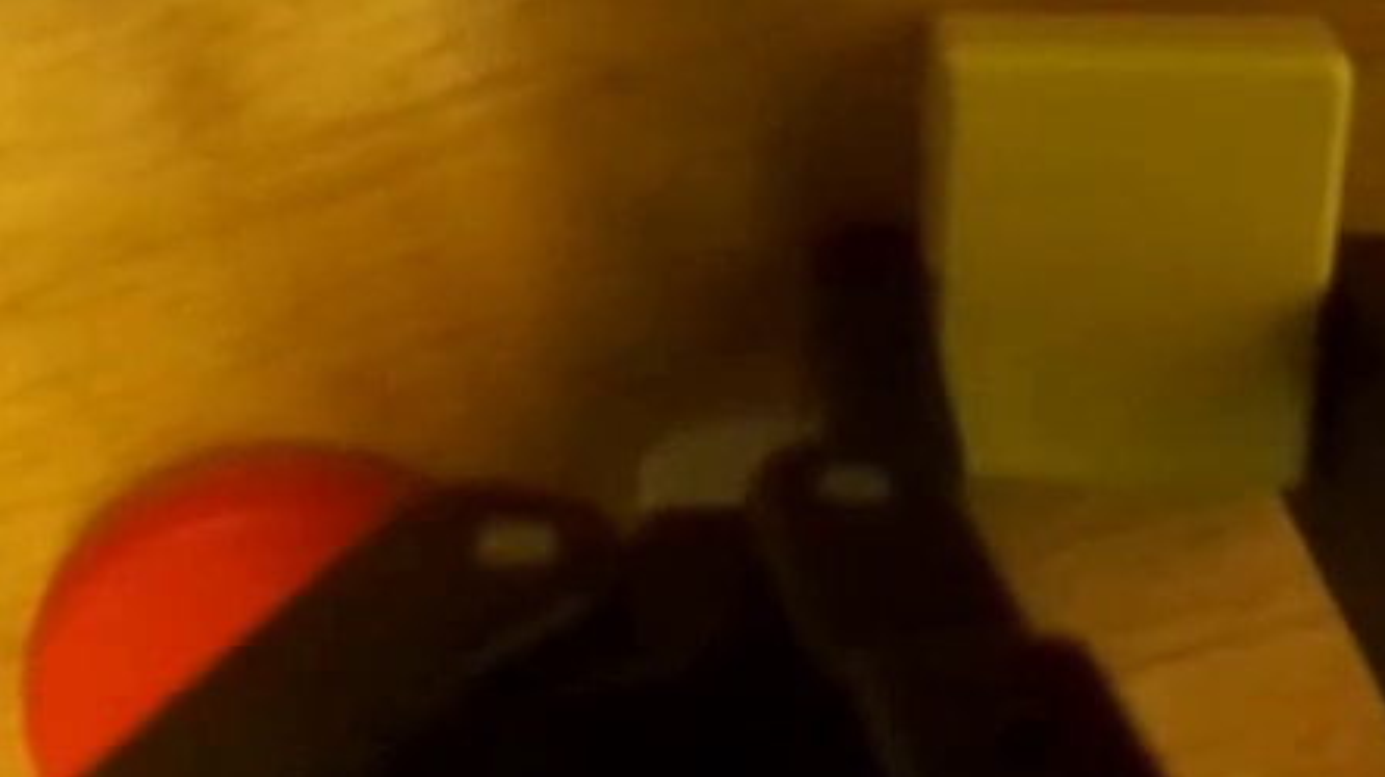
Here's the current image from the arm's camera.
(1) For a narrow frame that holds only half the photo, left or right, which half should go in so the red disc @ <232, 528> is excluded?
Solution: right
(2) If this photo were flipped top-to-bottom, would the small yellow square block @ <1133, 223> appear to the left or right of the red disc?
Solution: right
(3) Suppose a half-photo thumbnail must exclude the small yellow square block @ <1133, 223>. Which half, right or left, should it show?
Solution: left
